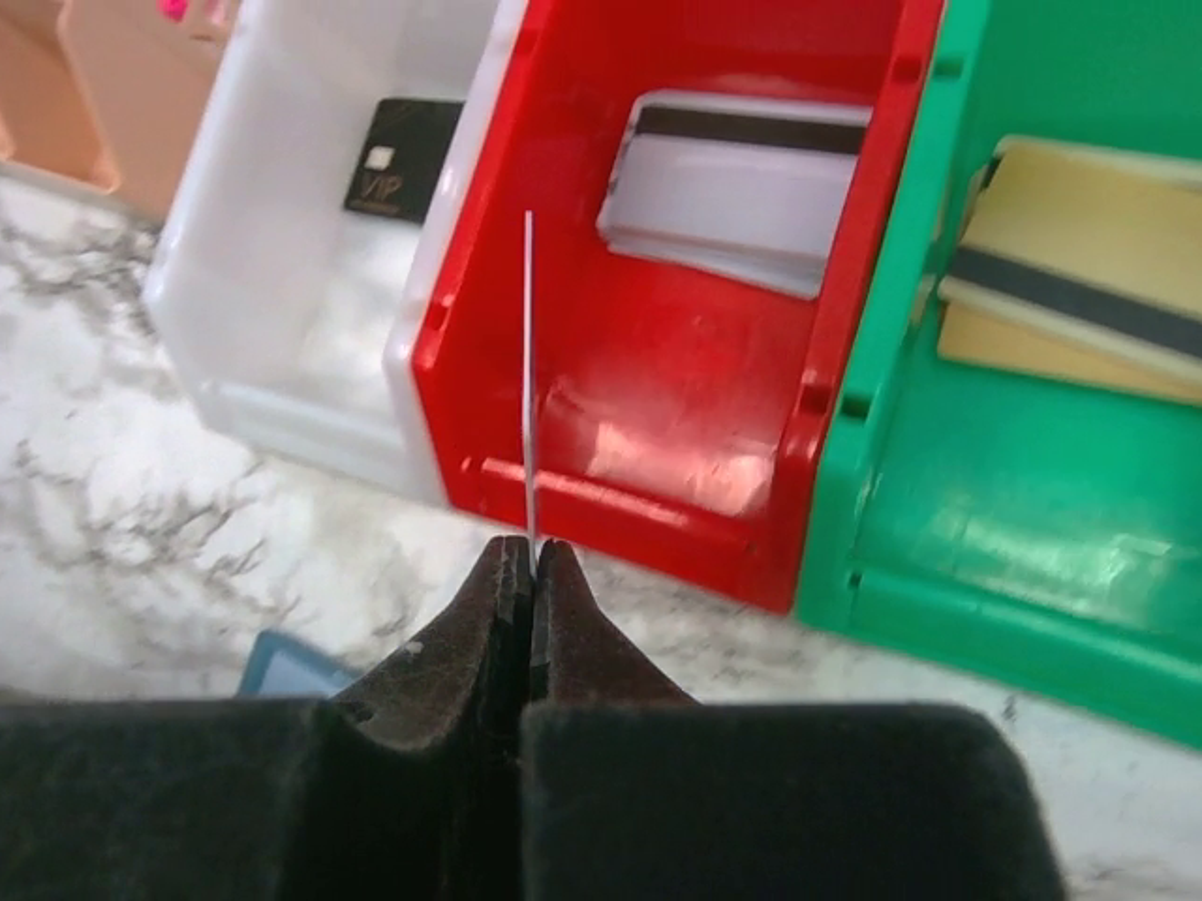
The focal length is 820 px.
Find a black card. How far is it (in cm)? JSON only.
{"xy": [393, 179], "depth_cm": 34.9}
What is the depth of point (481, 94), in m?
0.251
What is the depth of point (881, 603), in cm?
22.2
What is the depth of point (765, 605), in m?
0.241
